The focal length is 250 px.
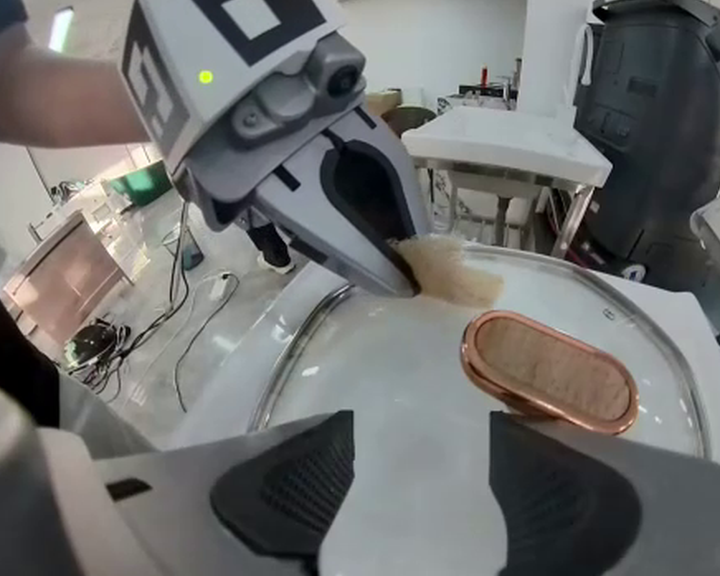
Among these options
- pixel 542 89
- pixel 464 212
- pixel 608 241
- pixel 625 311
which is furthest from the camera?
pixel 464 212

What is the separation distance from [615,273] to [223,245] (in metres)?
2.394

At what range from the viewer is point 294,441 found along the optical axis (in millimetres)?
67

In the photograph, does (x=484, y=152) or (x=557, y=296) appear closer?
(x=557, y=296)

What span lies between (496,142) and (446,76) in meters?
4.277

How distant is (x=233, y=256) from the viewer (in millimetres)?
1750

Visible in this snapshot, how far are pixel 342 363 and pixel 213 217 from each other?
0.121m

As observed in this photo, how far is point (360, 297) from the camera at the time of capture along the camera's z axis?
21.1 centimetres

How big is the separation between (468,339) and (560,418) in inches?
1.94

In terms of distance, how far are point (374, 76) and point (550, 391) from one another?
17.363ft

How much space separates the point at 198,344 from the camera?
127.5cm

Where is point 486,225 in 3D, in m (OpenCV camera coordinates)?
(0.772, -0.401, 1.376)

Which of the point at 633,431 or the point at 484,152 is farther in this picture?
the point at 484,152

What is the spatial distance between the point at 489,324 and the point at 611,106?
1076 millimetres

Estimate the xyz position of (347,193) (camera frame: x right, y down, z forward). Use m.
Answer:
(-0.010, -0.062, 0.161)

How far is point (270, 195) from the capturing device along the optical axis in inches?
4.17

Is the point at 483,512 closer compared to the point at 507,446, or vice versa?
the point at 507,446

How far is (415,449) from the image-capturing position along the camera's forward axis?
126mm

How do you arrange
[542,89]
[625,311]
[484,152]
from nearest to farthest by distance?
[625,311] < [484,152] < [542,89]

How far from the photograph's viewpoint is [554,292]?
17.3 centimetres

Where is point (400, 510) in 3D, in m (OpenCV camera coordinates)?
(0.015, 0.119, 0.105)

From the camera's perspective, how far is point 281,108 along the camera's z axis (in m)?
0.091

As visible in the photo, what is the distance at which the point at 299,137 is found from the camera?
109 millimetres
